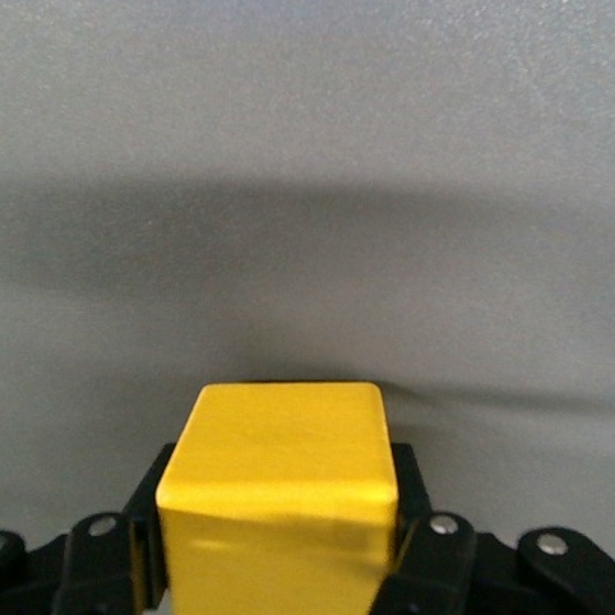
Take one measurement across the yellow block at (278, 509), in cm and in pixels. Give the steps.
Real size ≈ 4.7 cm
Opposite edges: (160, 509), (395, 509)
Size in the image = 395 - 160 = 235 px
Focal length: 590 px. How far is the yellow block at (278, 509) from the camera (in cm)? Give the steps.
Distance = focal length × real size / size in the image = 590 × 4.7 / 235 = 11.8 cm
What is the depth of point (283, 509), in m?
0.12
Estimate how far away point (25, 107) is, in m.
0.16
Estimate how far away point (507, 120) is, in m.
0.14
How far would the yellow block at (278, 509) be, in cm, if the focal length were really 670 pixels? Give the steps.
Distance = focal length × real size / size in the image = 670 × 4.7 / 235 = 13.4 cm
